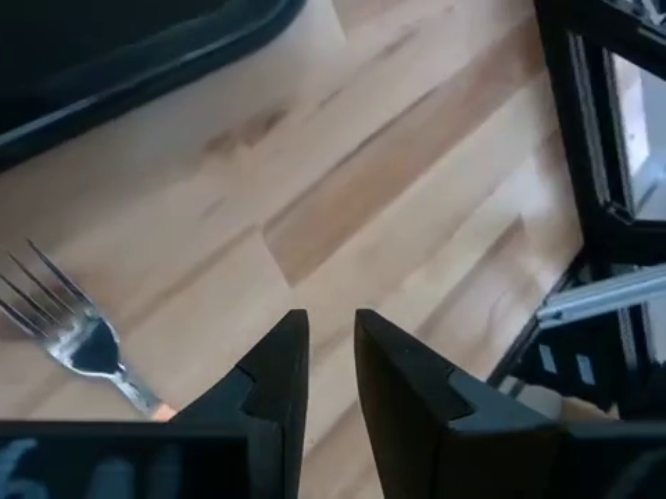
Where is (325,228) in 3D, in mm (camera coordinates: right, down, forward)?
(-5, -12, 254)

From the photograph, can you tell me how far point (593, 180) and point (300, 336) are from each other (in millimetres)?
432

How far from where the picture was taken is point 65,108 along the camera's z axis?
0.149 m

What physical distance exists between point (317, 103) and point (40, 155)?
0.138 metres

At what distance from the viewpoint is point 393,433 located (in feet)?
0.257

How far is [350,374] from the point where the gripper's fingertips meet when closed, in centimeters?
17.6

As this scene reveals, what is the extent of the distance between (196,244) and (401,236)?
14.1cm

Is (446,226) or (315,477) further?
(446,226)

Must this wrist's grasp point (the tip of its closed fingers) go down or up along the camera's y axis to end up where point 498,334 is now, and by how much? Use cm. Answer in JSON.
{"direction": "down", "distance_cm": 5.1}

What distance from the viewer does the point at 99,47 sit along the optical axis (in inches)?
6.61

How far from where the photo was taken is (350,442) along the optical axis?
0.281 meters

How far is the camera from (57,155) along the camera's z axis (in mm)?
164

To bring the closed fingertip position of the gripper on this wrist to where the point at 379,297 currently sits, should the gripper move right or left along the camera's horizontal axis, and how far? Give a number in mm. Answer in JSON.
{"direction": "right", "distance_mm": 28}

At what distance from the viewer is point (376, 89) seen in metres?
0.270

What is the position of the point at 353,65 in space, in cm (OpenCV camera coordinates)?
(1.1, -10.4, 25.7)

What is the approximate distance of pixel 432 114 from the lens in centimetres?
30.5

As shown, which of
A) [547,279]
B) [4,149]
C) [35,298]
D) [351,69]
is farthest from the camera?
[547,279]

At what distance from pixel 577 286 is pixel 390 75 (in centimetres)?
30.3

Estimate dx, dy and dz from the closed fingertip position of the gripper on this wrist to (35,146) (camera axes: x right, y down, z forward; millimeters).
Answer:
(-100, -55, 32)

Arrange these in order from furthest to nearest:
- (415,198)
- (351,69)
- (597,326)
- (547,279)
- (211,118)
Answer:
(597,326) > (547,279) > (415,198) > (351,69) > (211,118)

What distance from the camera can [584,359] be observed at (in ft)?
1.785

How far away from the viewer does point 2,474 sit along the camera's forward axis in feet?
0.110

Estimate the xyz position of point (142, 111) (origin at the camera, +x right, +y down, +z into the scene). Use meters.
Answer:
(-0.081, -0.058, 0.183)

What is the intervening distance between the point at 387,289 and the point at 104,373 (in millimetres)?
173

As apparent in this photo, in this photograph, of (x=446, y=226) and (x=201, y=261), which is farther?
(x=446, y=226)

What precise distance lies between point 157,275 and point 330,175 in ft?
0.362

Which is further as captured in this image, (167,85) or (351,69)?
(351,69)
